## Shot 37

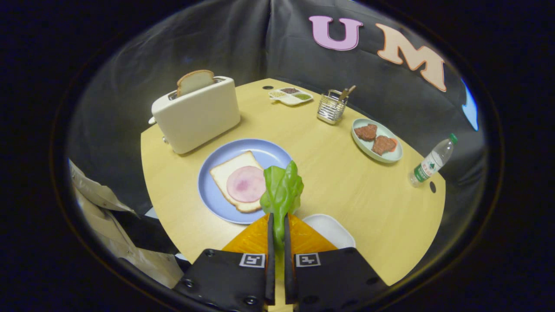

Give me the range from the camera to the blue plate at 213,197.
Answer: 248 mm.
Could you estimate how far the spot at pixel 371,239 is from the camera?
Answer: 216 mm.
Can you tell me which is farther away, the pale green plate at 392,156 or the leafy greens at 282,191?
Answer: The pale green plate.
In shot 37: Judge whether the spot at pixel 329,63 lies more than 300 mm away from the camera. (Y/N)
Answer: Y.
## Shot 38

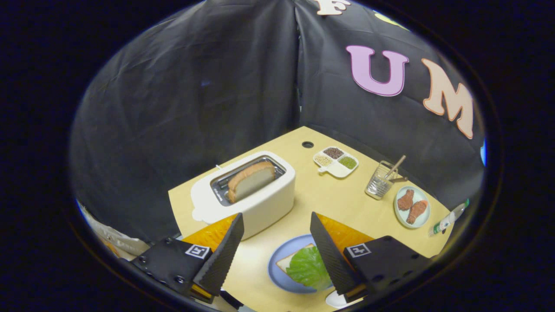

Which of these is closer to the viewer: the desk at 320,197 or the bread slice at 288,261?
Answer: The bread slice.
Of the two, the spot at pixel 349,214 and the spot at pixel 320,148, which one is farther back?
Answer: The spot at pixel 320,148.
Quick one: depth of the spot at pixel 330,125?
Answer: 805 mm.
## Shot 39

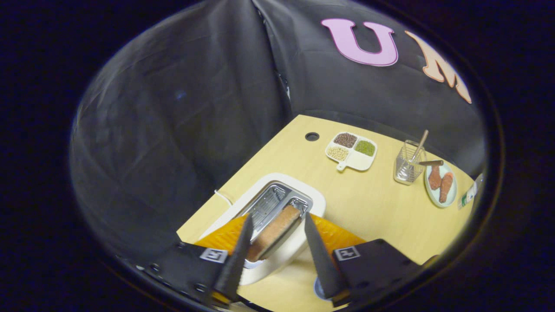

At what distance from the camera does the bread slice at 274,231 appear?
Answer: 134 mm.
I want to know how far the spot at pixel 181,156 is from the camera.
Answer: 502 mm.
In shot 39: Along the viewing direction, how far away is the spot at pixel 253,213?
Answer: 196 mm.
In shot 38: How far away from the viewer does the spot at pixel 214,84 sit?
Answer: 543 mm.
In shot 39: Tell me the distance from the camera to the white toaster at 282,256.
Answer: 132 mm.
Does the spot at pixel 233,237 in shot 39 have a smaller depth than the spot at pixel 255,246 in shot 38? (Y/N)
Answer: Y.
